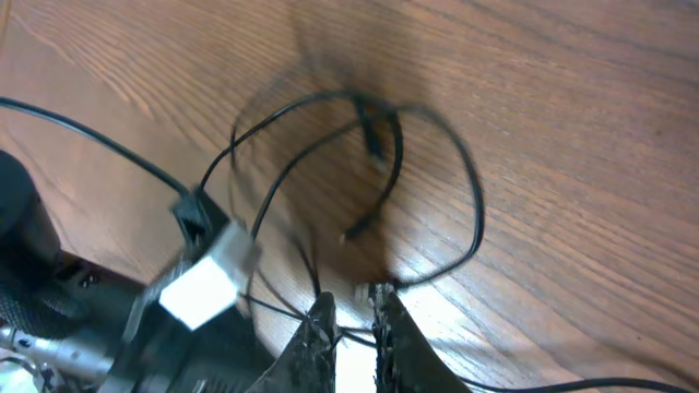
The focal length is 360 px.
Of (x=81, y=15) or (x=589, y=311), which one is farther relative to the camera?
(x=81, y=15)

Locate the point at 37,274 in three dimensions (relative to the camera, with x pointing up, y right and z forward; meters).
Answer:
(-0.039, -0.151, 0.172)

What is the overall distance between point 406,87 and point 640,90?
0.474 feet

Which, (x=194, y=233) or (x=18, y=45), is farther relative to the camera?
(x=18, y=45)

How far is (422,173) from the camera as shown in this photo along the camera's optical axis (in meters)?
0.268

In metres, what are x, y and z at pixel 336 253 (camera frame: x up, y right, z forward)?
(-0.051, -0.008, 0.305)

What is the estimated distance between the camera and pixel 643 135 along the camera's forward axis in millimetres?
203

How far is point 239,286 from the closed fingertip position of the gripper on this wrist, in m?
0.101

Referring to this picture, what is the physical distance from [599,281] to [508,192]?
0.243 ft

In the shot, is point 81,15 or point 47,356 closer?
point 47,356

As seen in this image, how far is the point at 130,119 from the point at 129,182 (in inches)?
3.28

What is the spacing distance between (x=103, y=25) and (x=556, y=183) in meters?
0.599

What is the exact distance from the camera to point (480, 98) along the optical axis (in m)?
0.248

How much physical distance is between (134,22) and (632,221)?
566mm

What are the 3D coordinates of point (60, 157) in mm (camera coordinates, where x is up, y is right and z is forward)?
(60, -457, 561)

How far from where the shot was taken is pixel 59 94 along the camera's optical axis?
0.564m

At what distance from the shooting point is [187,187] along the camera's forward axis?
404 mm

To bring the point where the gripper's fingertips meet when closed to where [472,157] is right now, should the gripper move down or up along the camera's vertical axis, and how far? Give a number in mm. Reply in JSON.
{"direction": "up", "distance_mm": 61}

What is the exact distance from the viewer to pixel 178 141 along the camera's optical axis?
1.352ft

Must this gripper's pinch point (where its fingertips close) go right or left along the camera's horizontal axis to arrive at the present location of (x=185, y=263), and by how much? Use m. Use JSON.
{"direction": "left", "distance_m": 0.085}

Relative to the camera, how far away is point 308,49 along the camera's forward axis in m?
0.320

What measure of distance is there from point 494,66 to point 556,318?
17.2cm

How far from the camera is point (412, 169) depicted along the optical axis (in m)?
0.272

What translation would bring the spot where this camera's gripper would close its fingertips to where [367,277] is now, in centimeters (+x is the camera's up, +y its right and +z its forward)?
(-3.3, 1.8, 19.6)

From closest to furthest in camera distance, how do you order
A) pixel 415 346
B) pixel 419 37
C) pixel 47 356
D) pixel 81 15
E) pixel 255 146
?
pixel 415 346
pixel 47 356
pixel 419 37
pixel 255 146
pixel 81 15

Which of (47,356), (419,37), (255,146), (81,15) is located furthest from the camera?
(81,15)

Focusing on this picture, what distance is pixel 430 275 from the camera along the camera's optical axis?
0.265 m
